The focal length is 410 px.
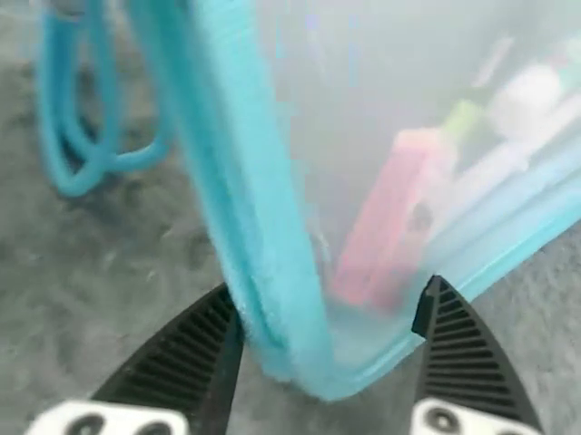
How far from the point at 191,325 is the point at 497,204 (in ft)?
0.449

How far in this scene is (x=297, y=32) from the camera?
0.513 ft

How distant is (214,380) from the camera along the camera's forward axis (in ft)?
0.280

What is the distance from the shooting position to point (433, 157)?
7.02 inches

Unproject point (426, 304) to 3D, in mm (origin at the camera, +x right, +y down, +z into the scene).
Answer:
(37, 25, 120)

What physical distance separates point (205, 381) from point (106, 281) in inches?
2.70

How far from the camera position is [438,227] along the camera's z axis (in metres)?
0.168

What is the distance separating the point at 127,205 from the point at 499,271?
14.7cm

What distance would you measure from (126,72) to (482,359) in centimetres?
14.1

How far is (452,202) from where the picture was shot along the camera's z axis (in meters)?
0.173

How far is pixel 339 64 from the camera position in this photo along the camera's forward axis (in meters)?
0.163

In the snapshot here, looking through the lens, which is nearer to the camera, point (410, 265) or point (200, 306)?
point (200, 306)

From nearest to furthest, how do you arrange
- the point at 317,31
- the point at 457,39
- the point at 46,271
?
1. the point at 46,271
2. the point at 317,31
3. the point at 457,39

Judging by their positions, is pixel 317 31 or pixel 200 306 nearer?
pixel 200 306

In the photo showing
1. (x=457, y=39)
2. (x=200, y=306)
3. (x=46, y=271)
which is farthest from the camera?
(x=457, y=39)

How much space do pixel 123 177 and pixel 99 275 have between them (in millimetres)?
34

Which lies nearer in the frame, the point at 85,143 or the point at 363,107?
the point at 85,143

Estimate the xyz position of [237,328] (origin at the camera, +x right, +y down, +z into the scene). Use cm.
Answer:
(-1.6, 2.8, 10.4)

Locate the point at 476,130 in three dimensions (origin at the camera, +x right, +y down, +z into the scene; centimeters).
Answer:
(8.0, -4.0, 18.6)

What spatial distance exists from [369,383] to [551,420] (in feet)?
0.298

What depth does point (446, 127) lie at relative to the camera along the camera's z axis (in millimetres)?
182

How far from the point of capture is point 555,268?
18.4 centimetres

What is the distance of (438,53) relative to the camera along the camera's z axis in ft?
0.591
